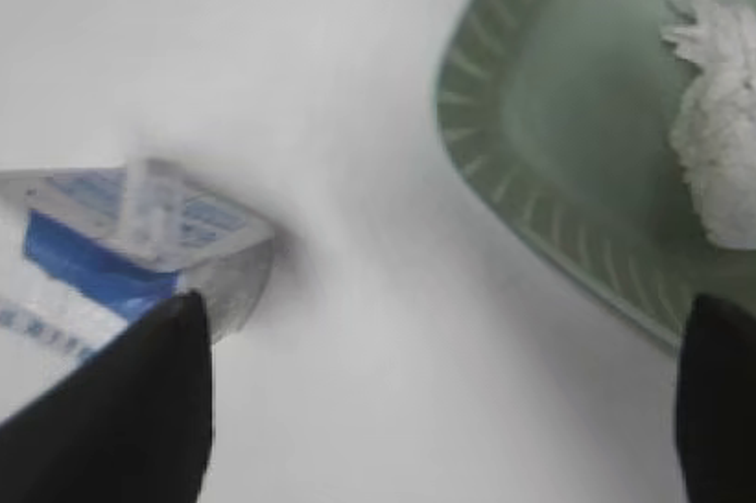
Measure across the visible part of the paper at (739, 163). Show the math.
Real size ≈ 8.6 cm
Edge pixels: (728, 7), (745, 249)
Size in the image = √((745 − 728)² + (249 − 7)²) = 243 px
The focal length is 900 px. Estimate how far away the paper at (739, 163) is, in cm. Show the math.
Depth = focal length × real size ÷ size in the image = 900 × 8.6 ÷ 243 = 31.9 cm
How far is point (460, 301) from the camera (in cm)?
33.0
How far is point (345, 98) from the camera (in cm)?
33.8
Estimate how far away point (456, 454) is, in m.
0.33
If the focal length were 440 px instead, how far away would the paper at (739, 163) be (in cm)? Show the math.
Depth = focal length × real size ÷ size in the image = 440 × 8.6 ÷ 243 = 15.6 cm
